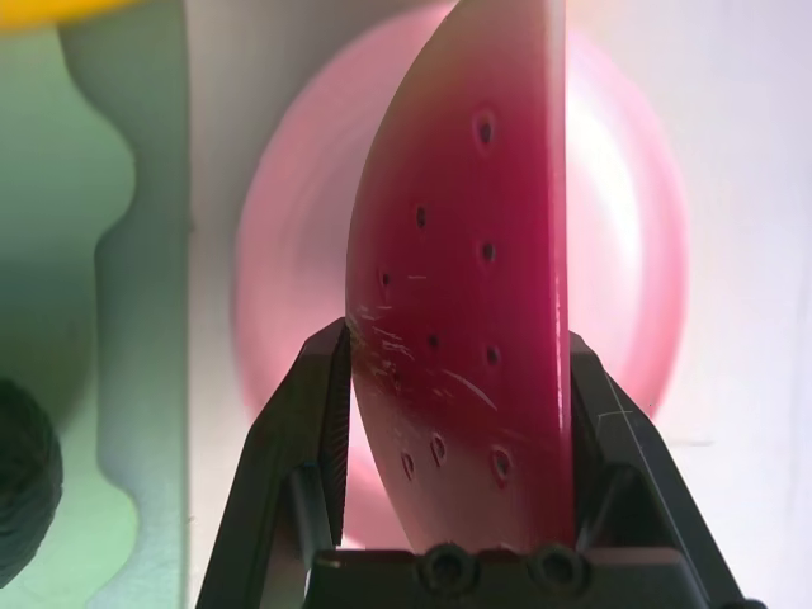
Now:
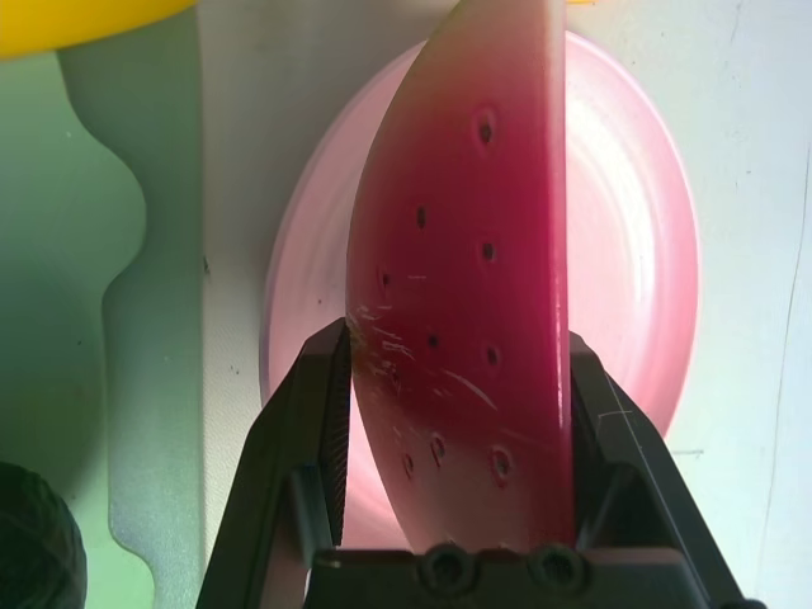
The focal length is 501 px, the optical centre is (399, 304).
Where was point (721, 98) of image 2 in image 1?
[708, 85]
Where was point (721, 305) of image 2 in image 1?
[714, 292]
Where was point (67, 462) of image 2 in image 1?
[59, 396]
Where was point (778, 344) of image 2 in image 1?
[780, 336]
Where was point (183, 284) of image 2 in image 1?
[167, 240]
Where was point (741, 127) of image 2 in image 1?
[731, 115]
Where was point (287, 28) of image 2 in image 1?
[266, 11]
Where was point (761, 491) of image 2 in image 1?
[766, 487]
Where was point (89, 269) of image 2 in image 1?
[82, 222]
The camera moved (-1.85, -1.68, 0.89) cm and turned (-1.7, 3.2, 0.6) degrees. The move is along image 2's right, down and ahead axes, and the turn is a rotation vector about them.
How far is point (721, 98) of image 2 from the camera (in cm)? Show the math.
Same point in image 1: (708, 85)
Lens distortion: small
Corrected for the turn = (708, 85) rotated by (1.7, -3.2, -0.6) degrees = (672, 71)
Parallax in x = 672 - 721 = -49 px
Pixels from centre = 672 - 399 = 273 px
Depth = (focal length × move right - pixels from centre × move ahead) / parallax = (501 × (-1.85) - 273 × 0.89) / (-49) = (-926.85 - 242.97) / (-49) = -1169.82 / (-49) = 23.9 cm
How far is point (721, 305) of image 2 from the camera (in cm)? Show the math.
Same point in image 1: (714, 292)
Lens distortion: small
Corrected for the turn = (714, 292) rotated by (1.7, -3.2, -0.6) degrees = (676, 275)
Parallax in x = 676 - 721 = -45 px
Pixels from centre = 676 - 399 = 277 px
Depth = (focal length × move right - pixels from centre × move ahead) / parallax = (501 × (-1.85) - 277 × 0.89) / (-45) = (-926.85 - 246.53) / (-45) = -1173.38 / (-45) = 26.1 cm
